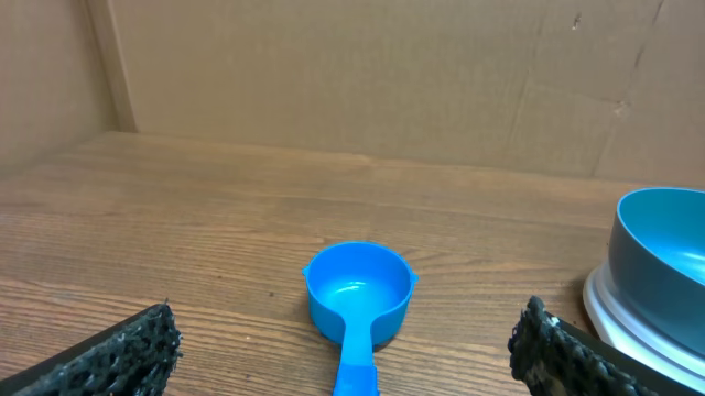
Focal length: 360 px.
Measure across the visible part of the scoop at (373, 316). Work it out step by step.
Actual size ≈ 7.0 cm
Edges: (317, 326), (406, 311)
Size in the image = sqrt((406 - 317)^2 + (326 - 311)^2) = 90 px
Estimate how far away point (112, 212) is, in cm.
43.7
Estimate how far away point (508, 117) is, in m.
0.566
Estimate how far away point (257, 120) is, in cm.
62.8
